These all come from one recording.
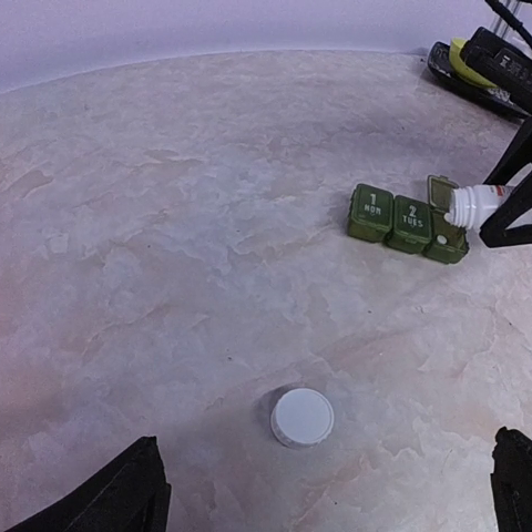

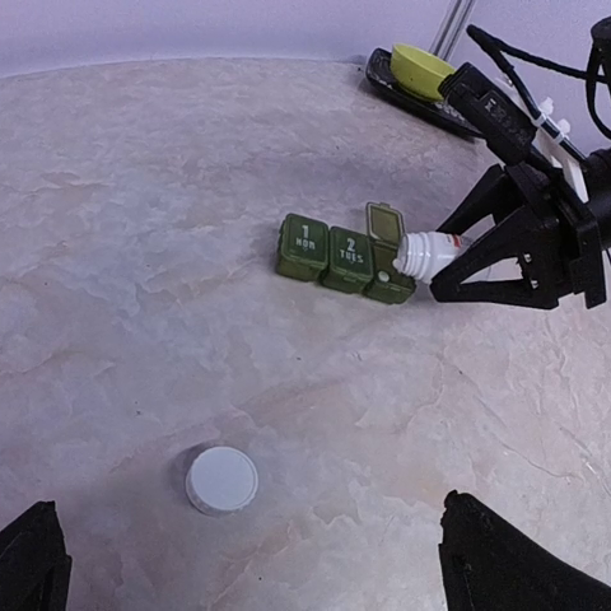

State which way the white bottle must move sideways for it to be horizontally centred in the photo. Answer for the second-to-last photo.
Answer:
left
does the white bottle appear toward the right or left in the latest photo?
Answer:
right
